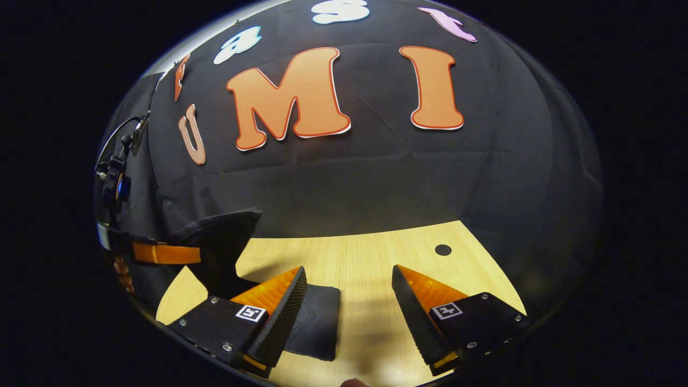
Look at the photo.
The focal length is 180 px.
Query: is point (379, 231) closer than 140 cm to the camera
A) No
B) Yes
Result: B
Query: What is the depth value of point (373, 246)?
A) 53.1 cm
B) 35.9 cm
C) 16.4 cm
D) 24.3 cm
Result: A
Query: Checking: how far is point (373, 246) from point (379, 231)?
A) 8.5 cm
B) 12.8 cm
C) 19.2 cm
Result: A
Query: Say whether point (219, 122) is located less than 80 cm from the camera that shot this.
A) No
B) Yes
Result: B
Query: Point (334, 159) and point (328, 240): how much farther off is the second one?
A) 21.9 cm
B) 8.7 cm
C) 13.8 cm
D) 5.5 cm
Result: C
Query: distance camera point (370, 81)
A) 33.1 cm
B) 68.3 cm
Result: A
